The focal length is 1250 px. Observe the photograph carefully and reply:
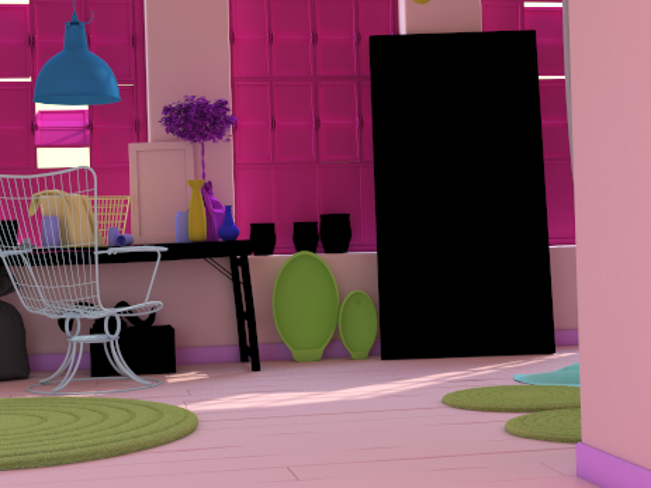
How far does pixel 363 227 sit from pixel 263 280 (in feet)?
2.79

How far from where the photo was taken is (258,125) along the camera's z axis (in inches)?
340

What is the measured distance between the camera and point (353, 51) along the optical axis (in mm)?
8761

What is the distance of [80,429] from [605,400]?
2.25 metres

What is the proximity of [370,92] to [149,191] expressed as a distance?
1.74 meters

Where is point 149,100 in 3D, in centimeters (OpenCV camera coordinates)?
(-117, -95, 829)

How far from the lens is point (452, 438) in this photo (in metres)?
4.94

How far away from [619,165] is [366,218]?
5097 mm

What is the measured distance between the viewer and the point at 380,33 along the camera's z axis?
28.9 ft

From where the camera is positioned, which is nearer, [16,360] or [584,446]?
[584,446]

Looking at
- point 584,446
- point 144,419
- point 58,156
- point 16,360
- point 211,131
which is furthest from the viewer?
point 58,156

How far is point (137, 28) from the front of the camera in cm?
848

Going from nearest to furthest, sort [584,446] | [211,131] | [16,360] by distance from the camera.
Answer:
[584,446], [16,360], [211,131]

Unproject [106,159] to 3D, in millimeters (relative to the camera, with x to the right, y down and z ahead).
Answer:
(-1481, -570, 8430)

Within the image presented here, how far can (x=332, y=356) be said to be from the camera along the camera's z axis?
8481mm

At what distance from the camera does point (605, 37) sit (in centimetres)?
379

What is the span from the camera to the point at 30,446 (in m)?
4.74

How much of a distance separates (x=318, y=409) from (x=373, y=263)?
110 inches

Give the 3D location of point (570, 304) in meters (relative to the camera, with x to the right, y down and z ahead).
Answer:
(1.74, 0.43, 8.83)

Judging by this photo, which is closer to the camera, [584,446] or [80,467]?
[584,446]

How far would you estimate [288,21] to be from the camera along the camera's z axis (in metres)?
8.68

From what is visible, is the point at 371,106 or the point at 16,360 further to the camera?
the point at 371,106

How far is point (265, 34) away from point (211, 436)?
413cm
